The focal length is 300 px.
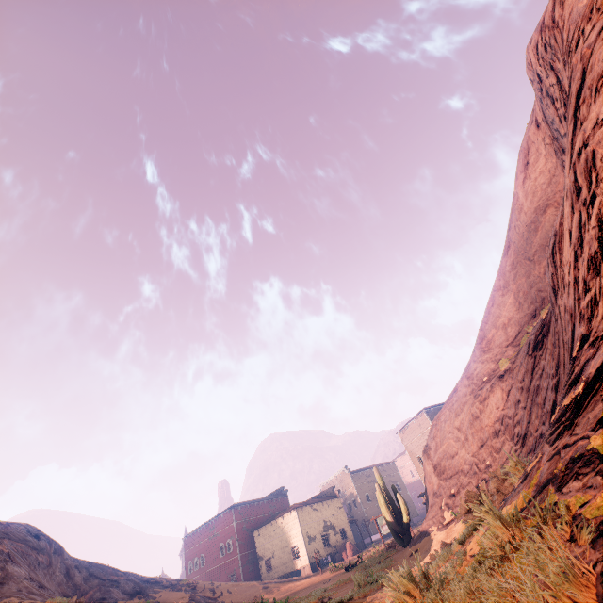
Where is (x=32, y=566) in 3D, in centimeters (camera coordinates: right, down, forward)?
(-1694, 1670, 1898)

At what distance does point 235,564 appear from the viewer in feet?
144

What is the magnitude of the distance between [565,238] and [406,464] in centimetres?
8582

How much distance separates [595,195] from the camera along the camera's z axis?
12.9 ft

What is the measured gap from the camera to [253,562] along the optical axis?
147ft

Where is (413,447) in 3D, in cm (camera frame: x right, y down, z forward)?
(1597, 2082, 4312)

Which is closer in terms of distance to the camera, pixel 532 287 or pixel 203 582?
pixel 532 287

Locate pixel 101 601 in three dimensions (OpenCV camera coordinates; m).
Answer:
(-14.39, 21.57, 21.67)

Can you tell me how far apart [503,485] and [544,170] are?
1276 cm

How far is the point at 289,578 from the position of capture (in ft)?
103

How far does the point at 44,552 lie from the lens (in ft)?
71.1

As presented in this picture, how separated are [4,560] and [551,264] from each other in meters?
28.1

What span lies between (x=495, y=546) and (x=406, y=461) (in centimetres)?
8744

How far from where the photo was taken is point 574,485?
6.97 feet

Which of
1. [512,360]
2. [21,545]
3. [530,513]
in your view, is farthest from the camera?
[21,545]

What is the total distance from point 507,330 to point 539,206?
6.20 meters

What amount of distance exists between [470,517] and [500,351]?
1260 cm

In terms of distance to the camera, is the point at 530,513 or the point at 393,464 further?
the point at 393,464

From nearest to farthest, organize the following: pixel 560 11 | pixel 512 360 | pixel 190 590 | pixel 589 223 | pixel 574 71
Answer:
pixel 589 223 → pixel 574 71 → pixel 560 11 → pixel 512 360 → pixel 190 590

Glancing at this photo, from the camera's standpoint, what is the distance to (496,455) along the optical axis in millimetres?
11930

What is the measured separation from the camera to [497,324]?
54.1 feet

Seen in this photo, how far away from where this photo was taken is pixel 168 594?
24938 millimetres

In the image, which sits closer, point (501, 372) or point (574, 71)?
point (574, 71)
